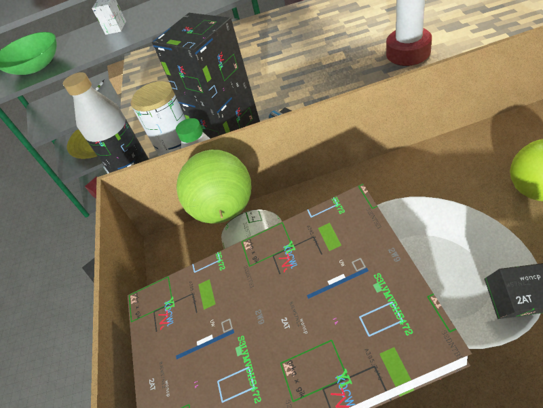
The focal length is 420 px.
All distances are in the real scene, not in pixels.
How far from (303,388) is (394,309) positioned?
0.283 ft

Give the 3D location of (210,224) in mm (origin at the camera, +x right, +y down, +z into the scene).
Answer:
(-83, 28, 570)

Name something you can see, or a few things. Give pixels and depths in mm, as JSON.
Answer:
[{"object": "bottle", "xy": [104, 125], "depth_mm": 545}, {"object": "book", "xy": [294, 319], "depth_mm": 329}, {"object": "can", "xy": [159, 115], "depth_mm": 579}, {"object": "box", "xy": [208, 73], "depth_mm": 503}]

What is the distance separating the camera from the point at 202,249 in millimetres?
545

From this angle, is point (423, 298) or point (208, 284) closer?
point (423, 298)

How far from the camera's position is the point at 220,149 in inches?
20.02

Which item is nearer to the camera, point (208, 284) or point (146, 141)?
point (208, 284)

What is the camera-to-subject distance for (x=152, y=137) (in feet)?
2.007

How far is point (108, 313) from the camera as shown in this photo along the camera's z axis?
1.285 ft

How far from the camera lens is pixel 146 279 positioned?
0.532 metres

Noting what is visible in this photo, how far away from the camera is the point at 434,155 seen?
56.9 centimetres

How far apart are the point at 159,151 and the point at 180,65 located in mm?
162

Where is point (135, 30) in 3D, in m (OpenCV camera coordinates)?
(-0.411, -0.524, 1.278)

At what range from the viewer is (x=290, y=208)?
560 millimetres

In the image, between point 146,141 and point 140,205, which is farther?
point 146,141

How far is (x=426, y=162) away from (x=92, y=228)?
125.7cm

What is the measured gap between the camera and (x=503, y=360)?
39.0 cm

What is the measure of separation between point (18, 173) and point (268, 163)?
164.8 centimetres
